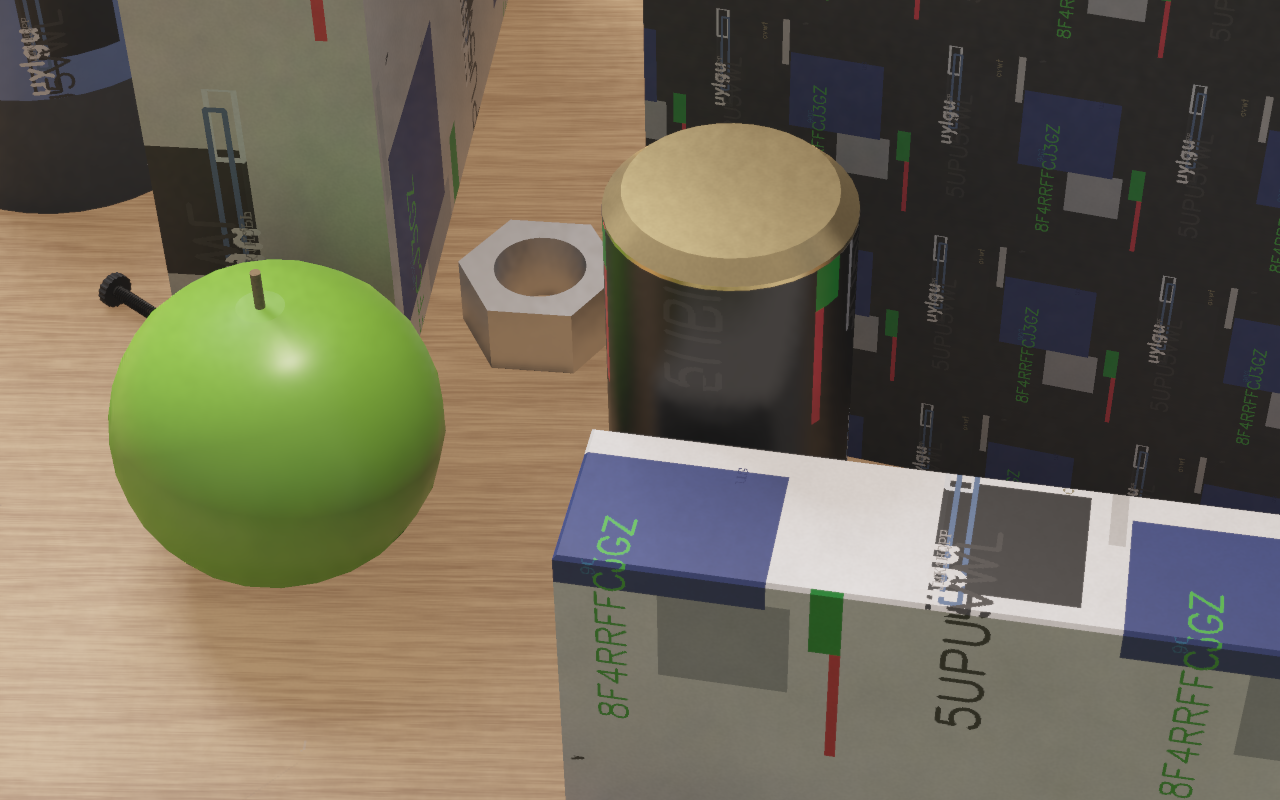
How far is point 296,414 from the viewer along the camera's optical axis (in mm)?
575

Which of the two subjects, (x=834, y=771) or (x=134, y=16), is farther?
(x=134, y=16)

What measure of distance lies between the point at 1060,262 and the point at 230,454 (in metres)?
0.196

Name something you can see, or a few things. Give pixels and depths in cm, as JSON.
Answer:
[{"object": "bolt", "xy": [122, 294], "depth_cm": 69.8}]

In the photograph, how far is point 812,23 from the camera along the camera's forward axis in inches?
22.40

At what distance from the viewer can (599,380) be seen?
0.678m

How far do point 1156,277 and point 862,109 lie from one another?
0.257ft

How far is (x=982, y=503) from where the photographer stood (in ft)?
1.684

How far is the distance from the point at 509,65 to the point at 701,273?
0.297 metres

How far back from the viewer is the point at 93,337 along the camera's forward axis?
69.4cm

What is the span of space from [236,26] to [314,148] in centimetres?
3.8

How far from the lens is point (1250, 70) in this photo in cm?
54.3

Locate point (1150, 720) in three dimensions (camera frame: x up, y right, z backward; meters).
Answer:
(-0.063, 0.101, -0.502)

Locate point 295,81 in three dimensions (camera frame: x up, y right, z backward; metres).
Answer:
(0.076, -0.082, -0.609)

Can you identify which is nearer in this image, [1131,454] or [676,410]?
[676,410]

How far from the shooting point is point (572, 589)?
51.0 cm

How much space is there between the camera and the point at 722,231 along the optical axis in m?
0.510

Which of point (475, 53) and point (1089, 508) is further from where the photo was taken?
point (475, 53)
